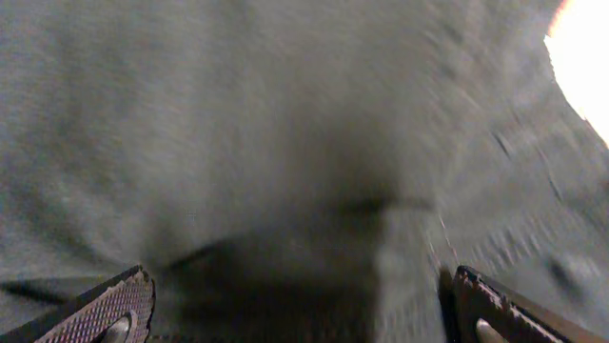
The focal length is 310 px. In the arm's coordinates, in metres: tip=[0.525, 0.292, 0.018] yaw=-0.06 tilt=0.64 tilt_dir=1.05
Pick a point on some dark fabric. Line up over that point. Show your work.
Dark fabric: pixel (290, 151)
Spot straight below the gripper: (282, 267)
Gap right in the image ≈ 0.002 m
Gap up in the image ≈ 0.045 m
Image right, in the arm's axes = (cos(yaw), sin(yaw)) = (cos(-0.06), sin(-0.06)) = (0.998, -0.060)
Image up, in the arm's axes = (-sin(yaw), cos(yaw)) = (0.060, 0.998)
Move = gap right × image right + gap up × image up = 0.002 × (0.998, -0.060) + 0.045 × (0.060, 0.998) = (0.005, 0.045) m
Target = tip + move = (0.525, 0.292) + (0.005, 0.045) = (0.530, 0.337) m
Distance to move = √(0.005² + 0.045²) = 0.045 m
Lined up before moving (within 0.02 m)? 0.045 ≥ 0.02, so no
